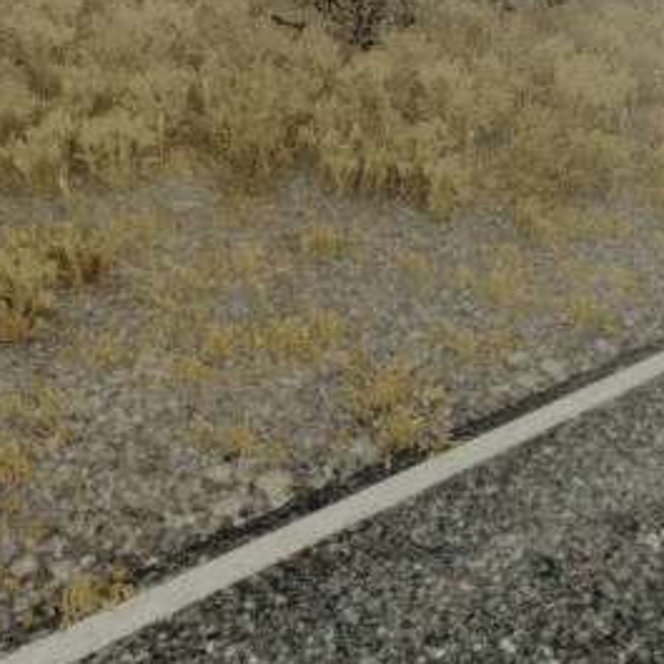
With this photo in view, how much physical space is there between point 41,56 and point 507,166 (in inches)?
174

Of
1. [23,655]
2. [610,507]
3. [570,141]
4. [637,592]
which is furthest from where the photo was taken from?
[570,141]

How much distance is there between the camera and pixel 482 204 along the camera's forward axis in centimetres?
727

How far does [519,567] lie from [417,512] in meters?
0.63

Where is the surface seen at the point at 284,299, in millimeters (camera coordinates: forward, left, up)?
(5779, 300, 226)

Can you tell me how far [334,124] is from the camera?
739 centimetres

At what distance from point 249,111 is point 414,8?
4258 mm

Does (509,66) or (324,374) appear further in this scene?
(509,66)

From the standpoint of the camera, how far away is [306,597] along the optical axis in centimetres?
388

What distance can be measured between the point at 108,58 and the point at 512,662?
6.07 metres

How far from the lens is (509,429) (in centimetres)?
499

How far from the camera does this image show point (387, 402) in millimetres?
5119

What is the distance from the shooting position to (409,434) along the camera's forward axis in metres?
4.80

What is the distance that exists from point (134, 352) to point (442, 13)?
708 cm

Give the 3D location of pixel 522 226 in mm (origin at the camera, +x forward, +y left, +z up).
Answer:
(7049, -1739, 941)

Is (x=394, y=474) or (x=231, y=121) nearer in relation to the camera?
(x=394, y=474)

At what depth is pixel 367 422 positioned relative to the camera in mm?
5016

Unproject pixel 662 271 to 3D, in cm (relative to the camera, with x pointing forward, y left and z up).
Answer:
(707, -307, 55)

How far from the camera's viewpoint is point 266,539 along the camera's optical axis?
411 centimetres

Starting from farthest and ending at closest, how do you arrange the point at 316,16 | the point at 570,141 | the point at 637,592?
the point at 316,16, the point at 570,141, the point at 637,592

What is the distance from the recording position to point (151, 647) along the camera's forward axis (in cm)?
360

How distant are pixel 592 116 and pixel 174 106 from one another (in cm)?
479

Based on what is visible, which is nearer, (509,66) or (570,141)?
(570,141)
